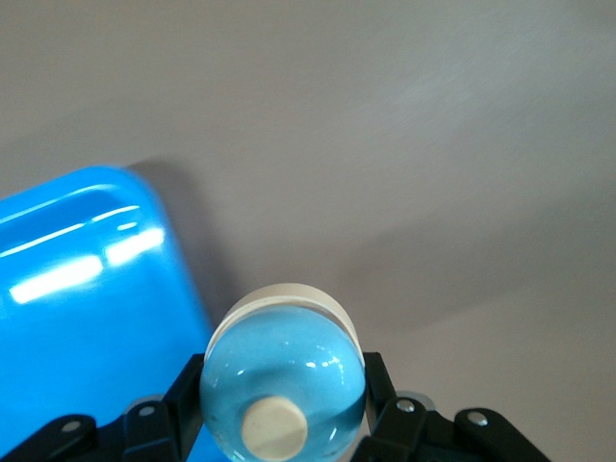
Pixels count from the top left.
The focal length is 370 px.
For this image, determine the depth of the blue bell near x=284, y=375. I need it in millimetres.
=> Roughly 114 millimetres from the viewpoint.
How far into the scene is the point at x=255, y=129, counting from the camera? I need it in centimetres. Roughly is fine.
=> Depth: 24 centimetres.
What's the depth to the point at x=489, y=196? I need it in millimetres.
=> That's 231 millimetres.
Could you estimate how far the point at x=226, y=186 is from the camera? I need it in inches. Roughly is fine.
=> Roughly 10 inches.
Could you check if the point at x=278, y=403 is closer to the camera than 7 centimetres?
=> nope
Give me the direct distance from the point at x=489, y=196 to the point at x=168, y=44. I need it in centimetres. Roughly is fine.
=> 22 centimetres
